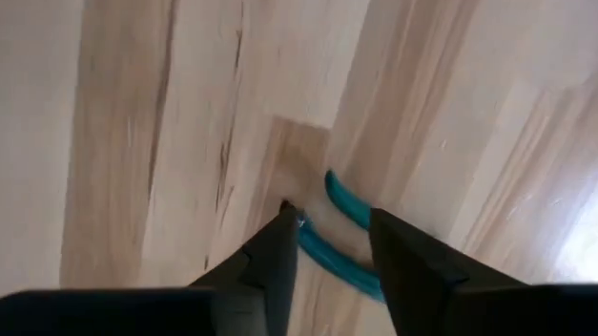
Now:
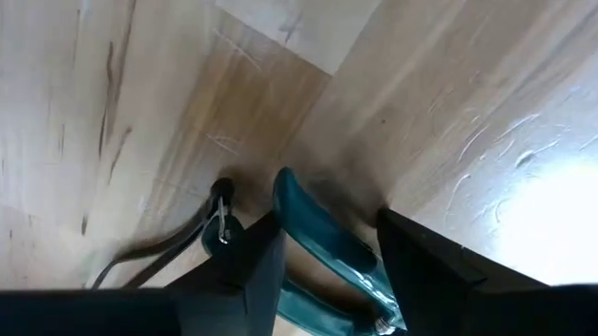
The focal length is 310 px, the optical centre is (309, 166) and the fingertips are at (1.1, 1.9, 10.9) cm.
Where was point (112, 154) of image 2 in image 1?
[223, 204]
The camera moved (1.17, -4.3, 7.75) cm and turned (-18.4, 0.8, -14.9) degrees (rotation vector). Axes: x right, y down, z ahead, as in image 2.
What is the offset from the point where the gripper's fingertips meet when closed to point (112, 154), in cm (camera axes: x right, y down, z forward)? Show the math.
In image 1: (223, 204)
Lens distortion: small
Corrected for the turn = (223, 204) rotated by (18.4, -0.8, 14.9) degrees = (222, 80)
Shift in x = 222 - 112 = 110 px
Pixels from centre = 222 - 309 = -87 px
Depth = (focal length · move right - pixels from centre · move ahead) / shift = (310 · 1.17 - (-87) · 7.75) / 110 = (362.7 - (-674.25)) / 110 = 1036.95 / 110 = 9.4 cm
Right of the camera = (x - centre x) · depth / focal length = (112 - 309) · 9.4 / 310 = -6.0 cm
Down from the camera = (y - centre y) · depth / focal length = (154 - 166) · 9.4 / 310 = -0.4 cm
Offset = (right, down, depth) - fingertips = (-6.0, -0.4, 9.4) - (1.1, 1.9, 10.9) = (-7.1, -2.3, -1.5) cm
Between the fingers? no
